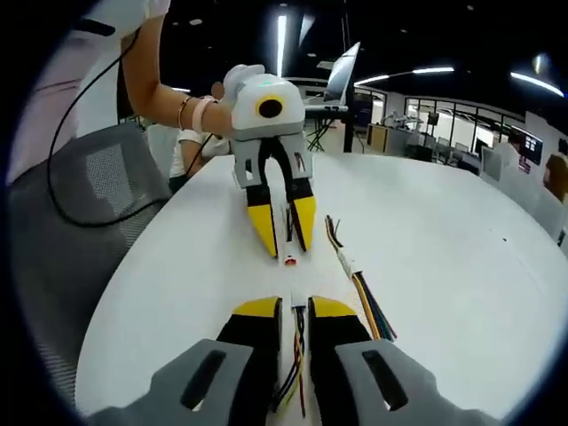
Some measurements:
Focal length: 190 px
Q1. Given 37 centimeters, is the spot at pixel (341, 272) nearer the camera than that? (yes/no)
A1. yes

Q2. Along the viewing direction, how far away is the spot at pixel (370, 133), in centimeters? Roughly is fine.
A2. It's about 479 centimeters away.

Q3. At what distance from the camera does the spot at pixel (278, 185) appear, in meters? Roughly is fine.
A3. Close to 0.33 meters.

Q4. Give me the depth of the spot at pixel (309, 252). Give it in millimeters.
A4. Somewhere near 182 millimeters.

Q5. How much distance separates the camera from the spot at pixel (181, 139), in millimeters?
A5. It's 723 millimeters away.

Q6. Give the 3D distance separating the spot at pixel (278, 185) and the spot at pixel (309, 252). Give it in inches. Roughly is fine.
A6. About 7 inches apart.

